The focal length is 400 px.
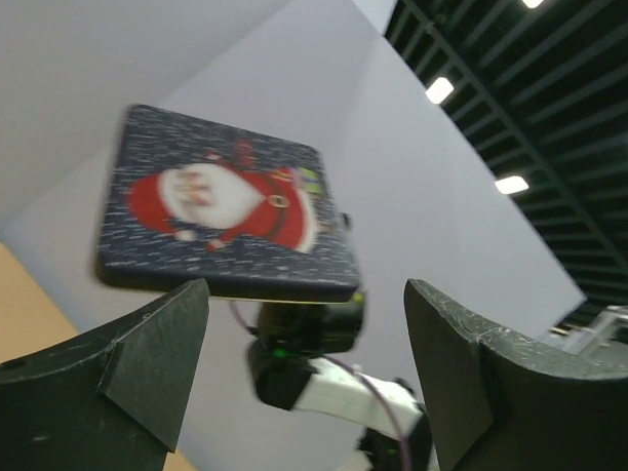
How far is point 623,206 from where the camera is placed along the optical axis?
255.2cm

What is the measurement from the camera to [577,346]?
2.888 feet

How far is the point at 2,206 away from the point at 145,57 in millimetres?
418

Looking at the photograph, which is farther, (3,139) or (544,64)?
(544,64)

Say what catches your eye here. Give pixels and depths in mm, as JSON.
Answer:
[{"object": "lid", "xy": [221, 209], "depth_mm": 260}]

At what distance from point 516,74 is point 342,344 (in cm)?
277.7

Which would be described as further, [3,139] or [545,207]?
[545,207]

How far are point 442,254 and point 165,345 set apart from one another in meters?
0.894

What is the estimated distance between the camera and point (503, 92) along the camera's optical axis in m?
2.821

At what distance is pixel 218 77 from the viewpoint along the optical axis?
898 mm

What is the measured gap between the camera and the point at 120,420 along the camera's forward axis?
0.084 meters

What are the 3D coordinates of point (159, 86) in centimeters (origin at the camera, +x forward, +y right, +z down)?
(84.6, -32.3, -31.1)

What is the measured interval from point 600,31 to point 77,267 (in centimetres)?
259.0

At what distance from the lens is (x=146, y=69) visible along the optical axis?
2.610ft

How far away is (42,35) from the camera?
0.625 m

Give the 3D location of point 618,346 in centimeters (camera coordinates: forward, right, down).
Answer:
(87.2, 68.0, 24.8)

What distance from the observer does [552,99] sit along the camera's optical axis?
2525 millimetres

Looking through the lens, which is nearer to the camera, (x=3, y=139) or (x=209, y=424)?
(x=3, y=139)
